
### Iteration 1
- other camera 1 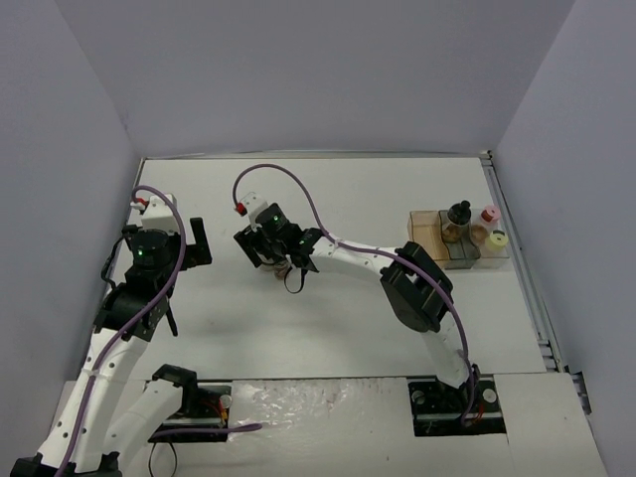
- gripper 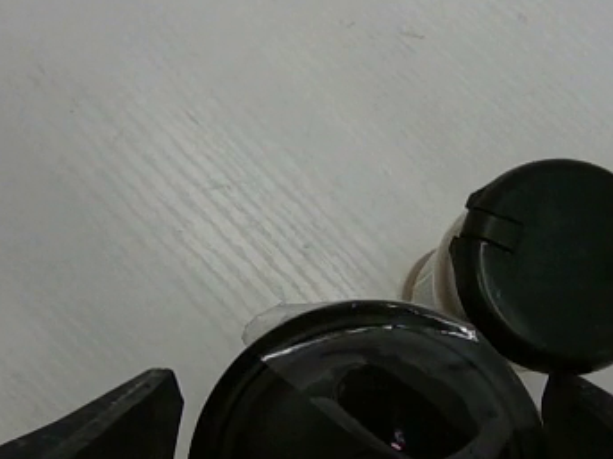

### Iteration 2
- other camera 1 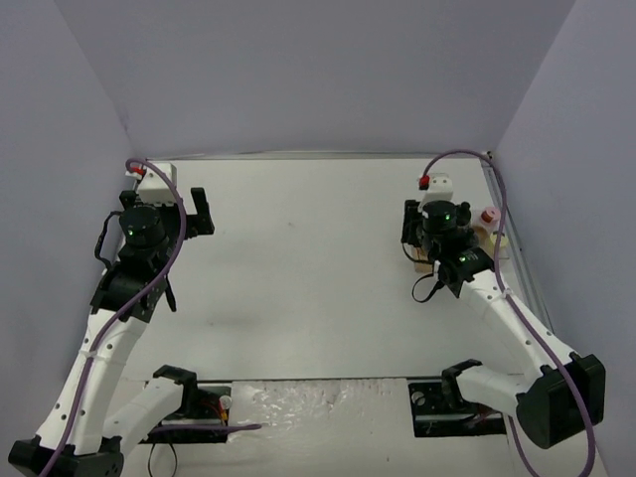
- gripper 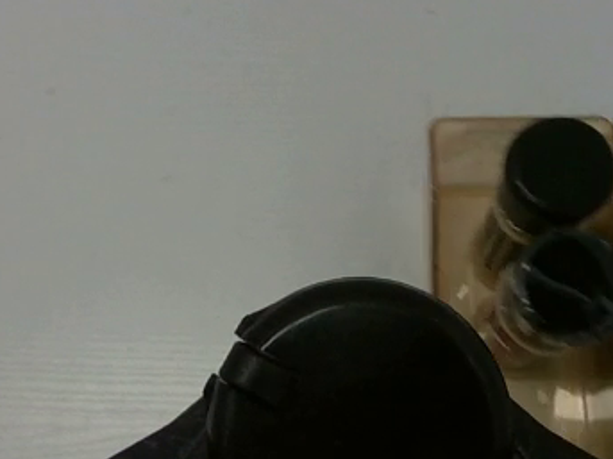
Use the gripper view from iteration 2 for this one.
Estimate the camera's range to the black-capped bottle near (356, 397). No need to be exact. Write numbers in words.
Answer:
four inches
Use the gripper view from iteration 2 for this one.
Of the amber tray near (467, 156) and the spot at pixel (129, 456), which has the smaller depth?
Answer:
the spot at pixel (129, 456)
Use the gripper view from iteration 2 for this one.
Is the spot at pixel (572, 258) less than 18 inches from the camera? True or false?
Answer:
true
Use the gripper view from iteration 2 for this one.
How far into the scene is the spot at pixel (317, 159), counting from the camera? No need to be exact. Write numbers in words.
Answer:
fifteen inches
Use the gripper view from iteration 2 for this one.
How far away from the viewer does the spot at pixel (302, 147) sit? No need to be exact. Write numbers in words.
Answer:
fifteen inches
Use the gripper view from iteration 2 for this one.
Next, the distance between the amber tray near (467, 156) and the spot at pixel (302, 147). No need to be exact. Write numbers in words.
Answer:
four inches
